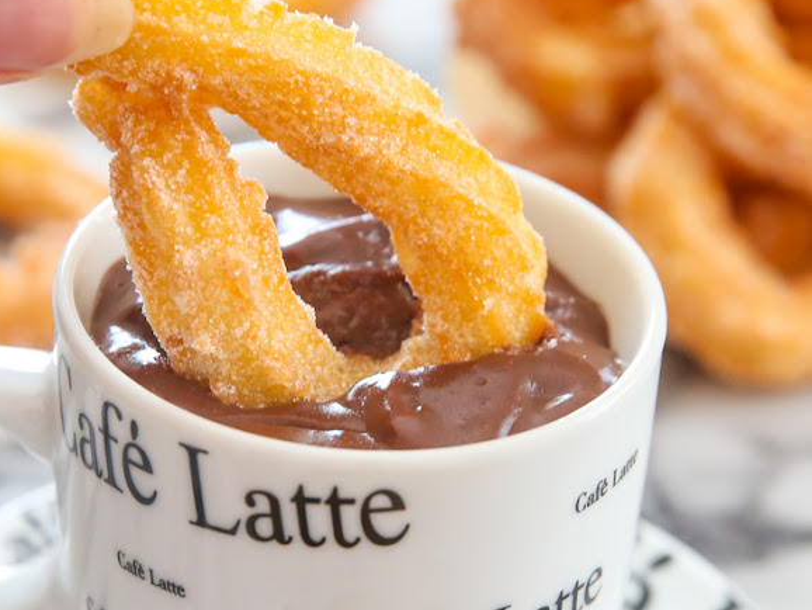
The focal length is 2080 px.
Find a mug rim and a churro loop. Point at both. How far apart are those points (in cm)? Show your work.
Mug rim: pixel (353, 453), depth ≈ 20.5 cm
Churro loop: pixel (332, 142), depth ≈ 21.5 cm
Difference across the image ≈ 3.2 cm
Depth difference = 21.5 − 20.5 = 1.0 cm
Distance = √(difference across the image² + depth difference²) = √(3.2² + 1.0²) = 3.4 cm
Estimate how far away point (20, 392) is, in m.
0.236
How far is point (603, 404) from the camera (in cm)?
21.4
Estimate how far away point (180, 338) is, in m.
0.215
